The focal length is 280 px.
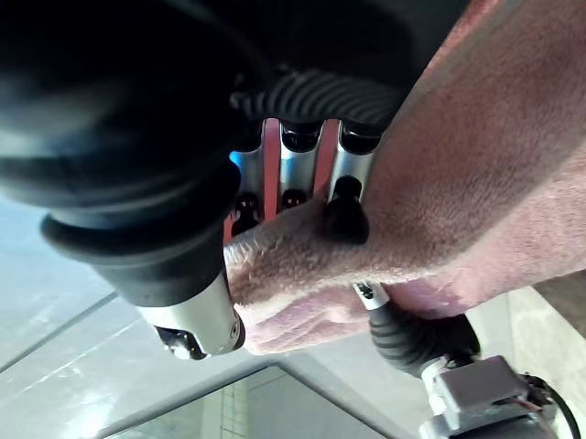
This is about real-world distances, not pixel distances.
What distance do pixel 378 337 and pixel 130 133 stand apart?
0.270 m

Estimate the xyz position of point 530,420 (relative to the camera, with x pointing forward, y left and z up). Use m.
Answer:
(0.210, -0.189, -0.145)

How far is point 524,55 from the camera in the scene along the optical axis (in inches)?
4.52

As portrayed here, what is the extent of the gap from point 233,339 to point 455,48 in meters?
0.156

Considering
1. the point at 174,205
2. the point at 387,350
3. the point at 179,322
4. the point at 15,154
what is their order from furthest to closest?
the point at 387,350, the point at 179,322, the point at 174,205, the point at 15,154

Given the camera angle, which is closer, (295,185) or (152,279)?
(152,279)

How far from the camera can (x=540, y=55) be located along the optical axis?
0.113 meters

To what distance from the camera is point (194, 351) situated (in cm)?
10.6

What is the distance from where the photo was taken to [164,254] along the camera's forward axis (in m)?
0.066

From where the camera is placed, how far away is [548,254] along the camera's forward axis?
192 mm

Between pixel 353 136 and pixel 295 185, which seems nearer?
pixel 353 136

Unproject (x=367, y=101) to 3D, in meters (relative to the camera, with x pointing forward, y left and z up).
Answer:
(0.077, -0.023, 0.036)

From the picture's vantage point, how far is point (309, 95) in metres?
0.070

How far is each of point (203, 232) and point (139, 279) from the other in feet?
0.071

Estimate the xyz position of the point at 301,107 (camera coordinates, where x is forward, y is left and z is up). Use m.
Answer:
(0.074, -0.004, 0.033)

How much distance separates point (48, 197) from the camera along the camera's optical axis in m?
0.045

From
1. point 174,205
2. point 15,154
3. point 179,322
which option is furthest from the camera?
point 179,322

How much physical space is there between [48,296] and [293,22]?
339 mm

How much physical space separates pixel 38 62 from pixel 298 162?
94mm

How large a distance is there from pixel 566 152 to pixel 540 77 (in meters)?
0.039

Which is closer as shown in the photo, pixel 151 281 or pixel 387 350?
pixel 151 281

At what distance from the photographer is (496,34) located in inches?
4.55

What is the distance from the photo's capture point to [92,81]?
3.3 centimetres
